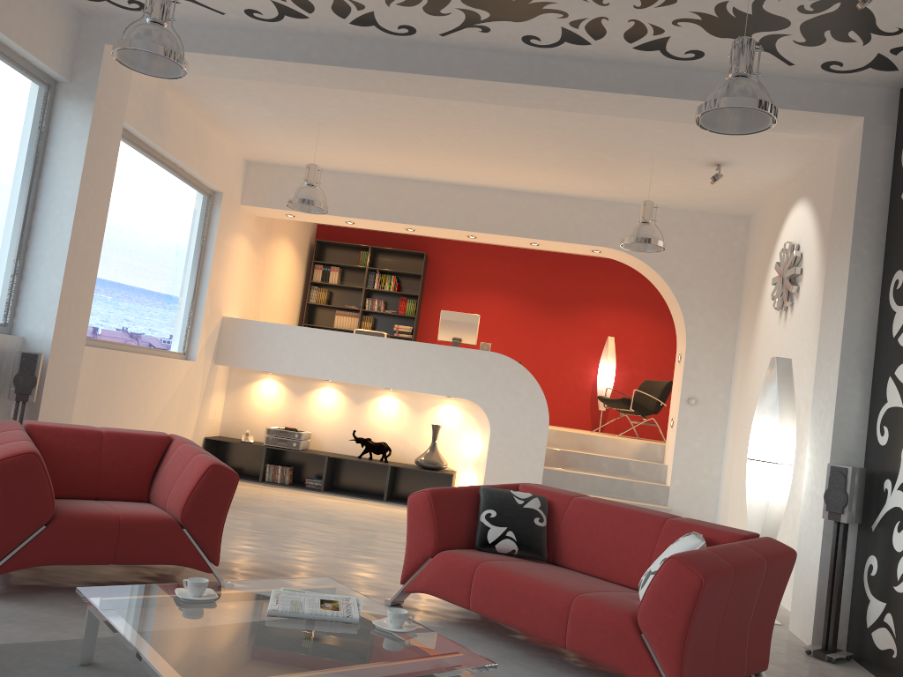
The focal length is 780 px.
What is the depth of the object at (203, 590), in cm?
300.5
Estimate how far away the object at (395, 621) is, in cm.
296.1
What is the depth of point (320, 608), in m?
3.044
